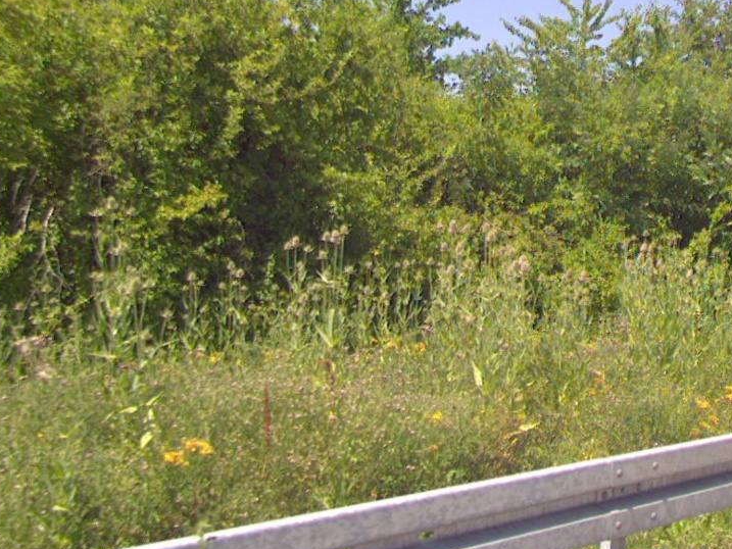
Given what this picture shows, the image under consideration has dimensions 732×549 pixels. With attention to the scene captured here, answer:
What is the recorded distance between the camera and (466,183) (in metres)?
17.0

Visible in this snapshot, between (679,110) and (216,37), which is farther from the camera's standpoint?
(679,110)

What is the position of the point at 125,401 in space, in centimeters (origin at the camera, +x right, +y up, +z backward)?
(-132, -67, -576)

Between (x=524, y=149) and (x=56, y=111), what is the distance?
8.19 meters

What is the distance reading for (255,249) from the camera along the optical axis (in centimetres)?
1286

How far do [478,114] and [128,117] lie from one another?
6862 millimetres

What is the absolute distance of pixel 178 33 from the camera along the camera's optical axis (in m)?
11.6

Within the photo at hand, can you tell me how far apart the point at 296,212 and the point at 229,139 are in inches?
56.2

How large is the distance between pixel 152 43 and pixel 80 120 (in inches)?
69.2

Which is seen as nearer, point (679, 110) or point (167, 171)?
point (167, 171)

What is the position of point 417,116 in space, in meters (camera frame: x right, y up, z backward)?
(0.91, 2.62, -17.44)

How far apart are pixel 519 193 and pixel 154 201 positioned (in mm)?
7240

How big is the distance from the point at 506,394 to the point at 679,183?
12.6 metres

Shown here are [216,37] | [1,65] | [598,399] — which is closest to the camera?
[598,399]

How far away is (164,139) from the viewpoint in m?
11.5

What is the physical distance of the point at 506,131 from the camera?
17143 mm

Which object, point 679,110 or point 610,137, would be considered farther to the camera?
point 679,110

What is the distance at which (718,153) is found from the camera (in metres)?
17.5

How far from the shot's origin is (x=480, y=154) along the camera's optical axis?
16.3m

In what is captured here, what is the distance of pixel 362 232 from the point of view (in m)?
13.2

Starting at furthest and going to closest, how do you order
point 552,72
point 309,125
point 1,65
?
point 552,72 > point 309,125 > point 1,65

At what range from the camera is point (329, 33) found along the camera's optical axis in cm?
1411

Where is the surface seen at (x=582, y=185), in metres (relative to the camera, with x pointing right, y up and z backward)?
(3.86, 1.53, -17.65)
